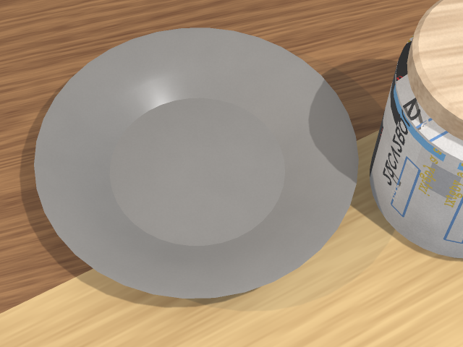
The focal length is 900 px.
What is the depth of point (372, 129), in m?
0.44
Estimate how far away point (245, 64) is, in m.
0.45
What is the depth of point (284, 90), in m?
0.44
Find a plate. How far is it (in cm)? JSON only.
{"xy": [196, 163], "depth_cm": 42.7}
